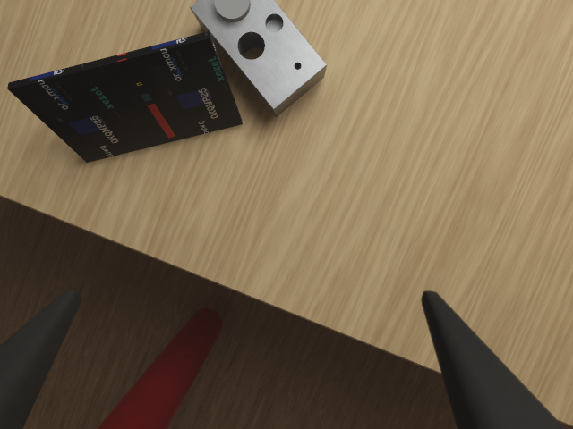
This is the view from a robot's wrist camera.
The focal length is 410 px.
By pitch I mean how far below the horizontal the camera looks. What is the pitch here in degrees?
86
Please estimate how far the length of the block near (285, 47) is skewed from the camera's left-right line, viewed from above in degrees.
51
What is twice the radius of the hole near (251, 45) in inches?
1
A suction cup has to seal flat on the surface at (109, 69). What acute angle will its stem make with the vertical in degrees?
60
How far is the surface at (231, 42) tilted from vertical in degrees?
90
